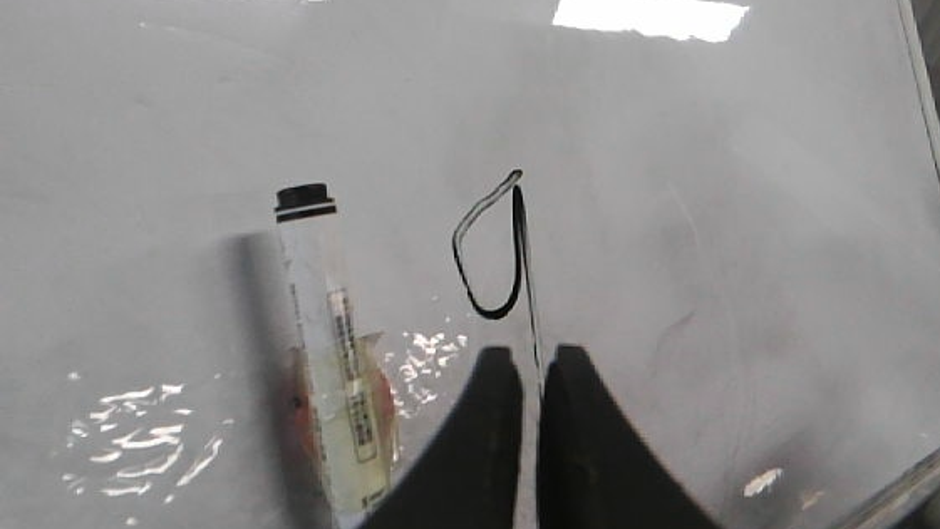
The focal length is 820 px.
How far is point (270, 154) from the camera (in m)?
0.24
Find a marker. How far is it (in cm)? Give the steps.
Location: (352, 456)
Edges: (303, 363), (366, 352)
Size in the image = √((366 − 303)² + (363 − 352)²) = 64 px
Real size ≈ 1.6 cm
Distance = focal length × real size / size in the image = 820 × 1.6 / 64 = 20.5 cm
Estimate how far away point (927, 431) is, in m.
0.51
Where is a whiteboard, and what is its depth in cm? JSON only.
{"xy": [749, 253], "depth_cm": 41.0}
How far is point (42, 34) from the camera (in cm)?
20.0
